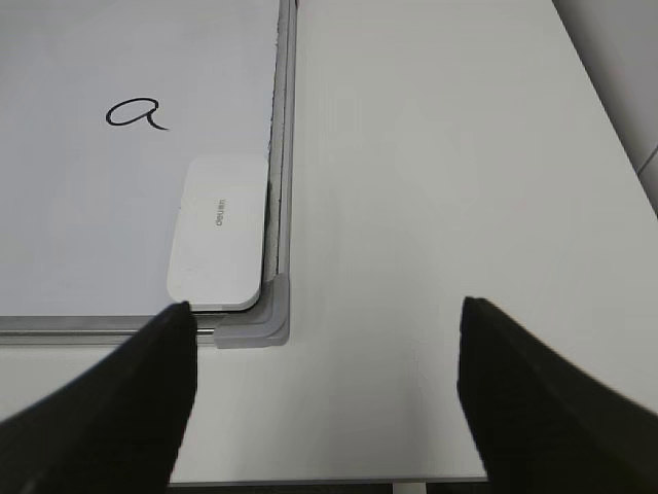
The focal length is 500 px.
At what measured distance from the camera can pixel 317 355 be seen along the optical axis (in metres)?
0.351

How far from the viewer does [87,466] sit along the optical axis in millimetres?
67

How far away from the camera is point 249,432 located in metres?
0.322

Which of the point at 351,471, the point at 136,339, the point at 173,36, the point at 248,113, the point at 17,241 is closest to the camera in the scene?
the point at 136,339

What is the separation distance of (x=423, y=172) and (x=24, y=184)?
33.7cm

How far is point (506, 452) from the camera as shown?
0.096 metres

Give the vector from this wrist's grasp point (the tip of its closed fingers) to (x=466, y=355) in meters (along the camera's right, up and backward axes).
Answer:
(0.032, -0.004, 0.005)

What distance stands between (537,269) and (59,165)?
1.325 ft

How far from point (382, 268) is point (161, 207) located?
18.5cm

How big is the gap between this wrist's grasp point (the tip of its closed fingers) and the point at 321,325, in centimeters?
24.6

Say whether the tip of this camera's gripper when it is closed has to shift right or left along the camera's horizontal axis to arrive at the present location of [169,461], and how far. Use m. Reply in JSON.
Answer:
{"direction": "left", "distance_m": 0.031}

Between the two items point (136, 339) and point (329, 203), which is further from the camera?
point (329, 203)

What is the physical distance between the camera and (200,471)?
0.309 metres

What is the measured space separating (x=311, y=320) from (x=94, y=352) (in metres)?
0.150

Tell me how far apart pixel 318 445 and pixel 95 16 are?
1.648ft

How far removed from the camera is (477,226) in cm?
41.4

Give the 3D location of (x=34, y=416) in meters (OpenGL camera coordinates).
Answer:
(-0.043, -0.027, -0.074)

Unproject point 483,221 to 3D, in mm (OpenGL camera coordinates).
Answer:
(126, 5, -417)

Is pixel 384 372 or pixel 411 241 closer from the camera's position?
pixel 384 372

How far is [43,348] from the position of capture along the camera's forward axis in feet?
1.147

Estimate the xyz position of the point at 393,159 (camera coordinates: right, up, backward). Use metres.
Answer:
(0.056, 0.062, -0.454)

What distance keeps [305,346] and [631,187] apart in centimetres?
31.4

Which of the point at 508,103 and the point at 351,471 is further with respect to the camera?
the point at 508,103

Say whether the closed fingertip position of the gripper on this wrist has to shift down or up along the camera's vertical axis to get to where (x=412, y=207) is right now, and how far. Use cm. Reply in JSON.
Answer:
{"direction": "up", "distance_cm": 4.3}

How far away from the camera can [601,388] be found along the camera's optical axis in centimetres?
8.3

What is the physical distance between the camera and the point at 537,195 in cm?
43.4

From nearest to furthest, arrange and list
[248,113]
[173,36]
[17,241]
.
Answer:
[17,241] → [248,113] → [173,36]
